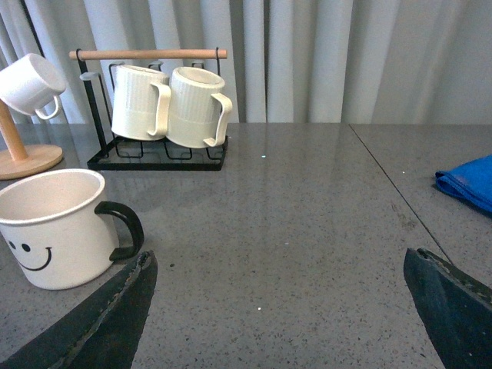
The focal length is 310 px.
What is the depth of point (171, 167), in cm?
50.6
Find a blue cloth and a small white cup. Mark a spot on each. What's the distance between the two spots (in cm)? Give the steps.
Blue cloth: at (469, 182), depth: about 40.8 cm
Small white cup: at (142, 92), depth: about 43.3 cm
Gap across the image: about 46.5 cm
Depth gap = 43.3 - 40.8 = 2.5 cm
Total distance = sqrt(gap across the image^2 + depth gap^2) = sqrt(46.5^2 + 2.5^2) = 46.6 cm
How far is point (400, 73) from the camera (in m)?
0.683
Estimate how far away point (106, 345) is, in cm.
7.0
